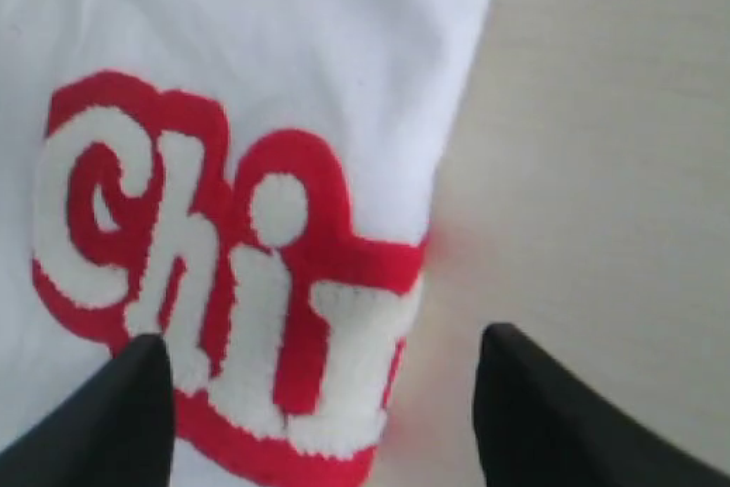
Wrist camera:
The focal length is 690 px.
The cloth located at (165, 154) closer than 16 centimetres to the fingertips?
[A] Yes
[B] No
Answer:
[A]
